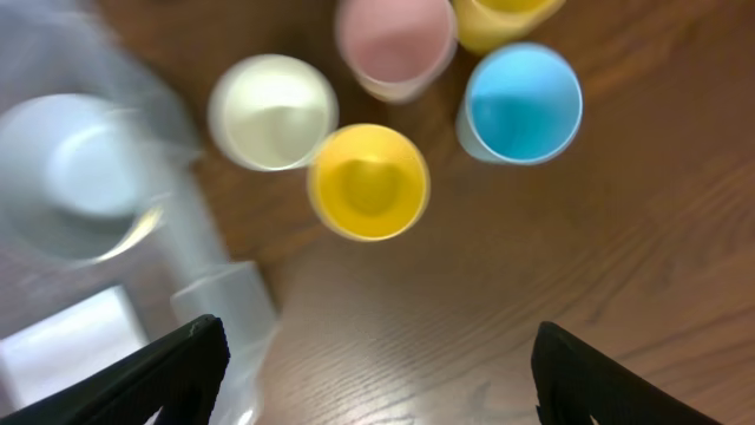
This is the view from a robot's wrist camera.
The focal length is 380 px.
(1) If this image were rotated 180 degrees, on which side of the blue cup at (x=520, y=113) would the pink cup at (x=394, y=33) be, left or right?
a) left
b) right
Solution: b)
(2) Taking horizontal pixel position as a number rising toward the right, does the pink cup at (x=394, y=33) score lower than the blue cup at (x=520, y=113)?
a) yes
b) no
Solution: a)
